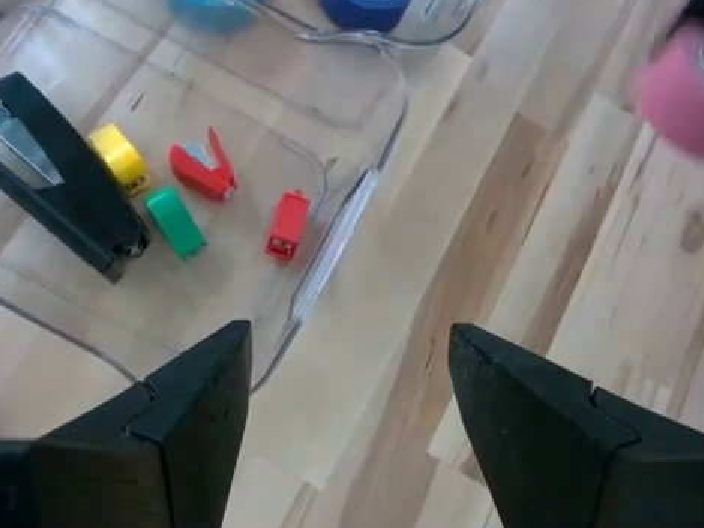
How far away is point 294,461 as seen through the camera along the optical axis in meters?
0.274

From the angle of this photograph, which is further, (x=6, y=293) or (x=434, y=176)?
(x=434, y=176)

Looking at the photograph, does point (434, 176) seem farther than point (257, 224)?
Yes

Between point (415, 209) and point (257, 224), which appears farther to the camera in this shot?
point (415, 209)

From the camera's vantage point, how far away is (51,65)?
0.281m

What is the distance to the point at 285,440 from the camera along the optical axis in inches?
10.84

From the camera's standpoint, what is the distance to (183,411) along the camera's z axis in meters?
0.064

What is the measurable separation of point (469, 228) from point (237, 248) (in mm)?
150

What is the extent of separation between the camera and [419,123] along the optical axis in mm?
332

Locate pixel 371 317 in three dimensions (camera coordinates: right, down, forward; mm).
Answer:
(11, 33, 300)

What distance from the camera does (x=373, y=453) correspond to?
285 mm

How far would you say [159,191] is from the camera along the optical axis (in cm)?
26.2

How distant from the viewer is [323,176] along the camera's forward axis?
30.9 centimetres

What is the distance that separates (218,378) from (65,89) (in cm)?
28.3

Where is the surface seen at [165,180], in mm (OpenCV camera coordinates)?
(-112, -50, 285)

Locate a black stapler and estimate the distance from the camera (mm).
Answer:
[51, 152], 240 mm

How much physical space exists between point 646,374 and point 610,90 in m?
0.204

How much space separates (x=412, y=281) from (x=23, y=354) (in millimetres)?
229
